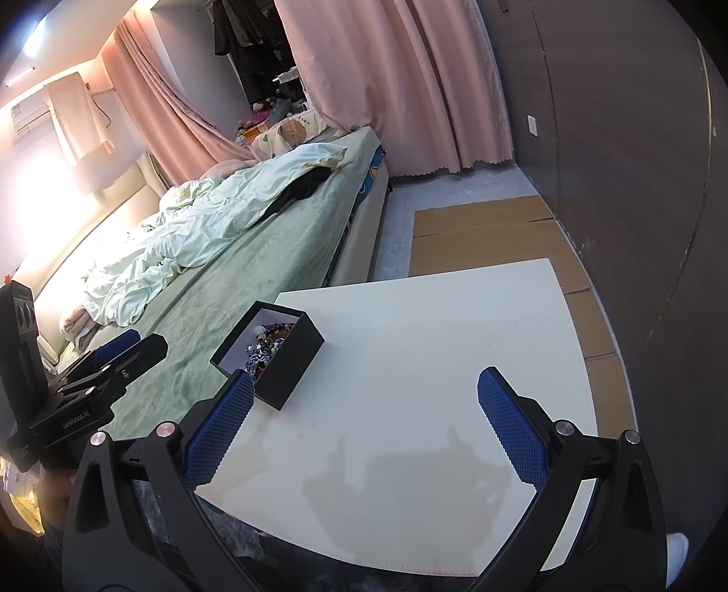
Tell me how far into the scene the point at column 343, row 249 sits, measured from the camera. about 0.880 m
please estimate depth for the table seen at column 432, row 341 about 0.322 m
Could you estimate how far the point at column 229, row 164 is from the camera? about 1.609 m
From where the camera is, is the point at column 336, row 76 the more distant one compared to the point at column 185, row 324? yes
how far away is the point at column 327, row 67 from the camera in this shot about 1.168 m
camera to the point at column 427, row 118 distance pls about 1.372 m
